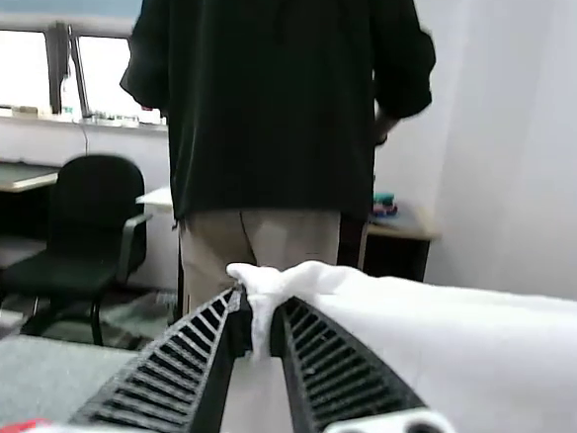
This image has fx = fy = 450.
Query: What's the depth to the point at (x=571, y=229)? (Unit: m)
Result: 1.148
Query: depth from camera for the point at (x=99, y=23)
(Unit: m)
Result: 2.320
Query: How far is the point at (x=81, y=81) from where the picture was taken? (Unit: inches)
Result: 93.1
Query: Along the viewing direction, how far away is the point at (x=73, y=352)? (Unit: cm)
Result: 73.4
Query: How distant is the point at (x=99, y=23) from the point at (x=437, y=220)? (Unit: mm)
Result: 1943
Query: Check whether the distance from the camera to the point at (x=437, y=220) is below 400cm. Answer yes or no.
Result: yes
